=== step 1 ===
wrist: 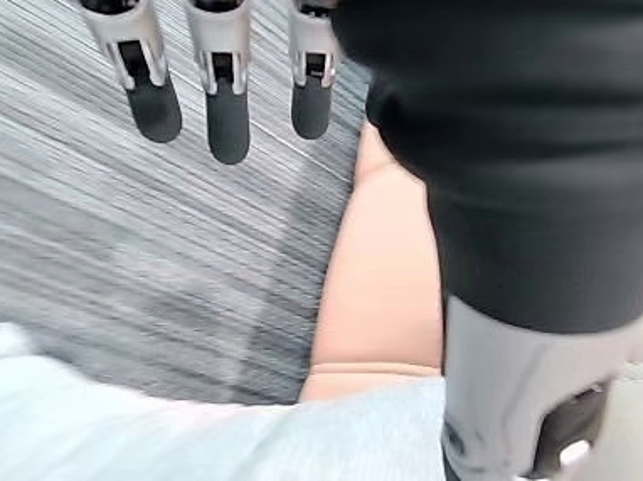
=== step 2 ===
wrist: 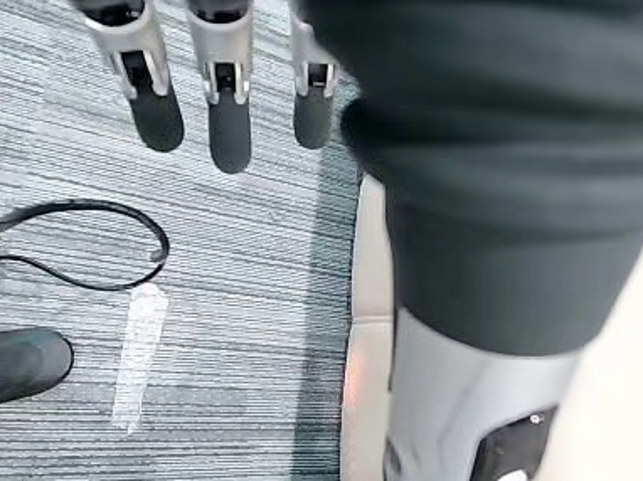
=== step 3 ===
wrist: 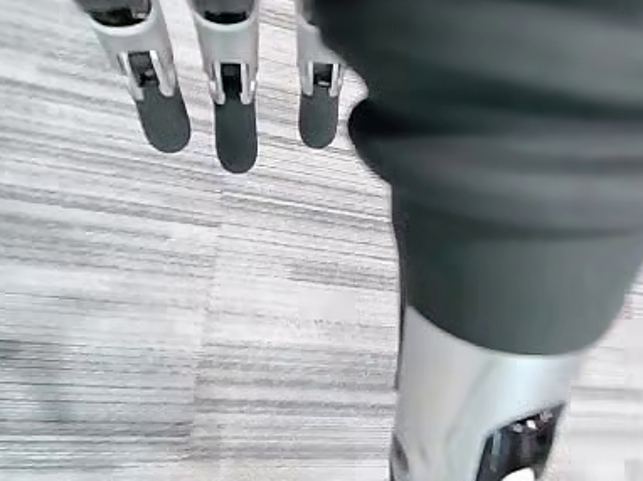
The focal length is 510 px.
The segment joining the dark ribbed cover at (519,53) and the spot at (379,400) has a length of 58 cm.
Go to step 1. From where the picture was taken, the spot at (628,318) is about 7 cm away.
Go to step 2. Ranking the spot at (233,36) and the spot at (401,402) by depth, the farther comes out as the spot at (233,36).
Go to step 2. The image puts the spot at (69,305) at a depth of 55 cm.
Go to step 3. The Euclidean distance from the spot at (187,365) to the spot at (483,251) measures 51 cm.
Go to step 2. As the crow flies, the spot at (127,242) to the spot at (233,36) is 49 cm.
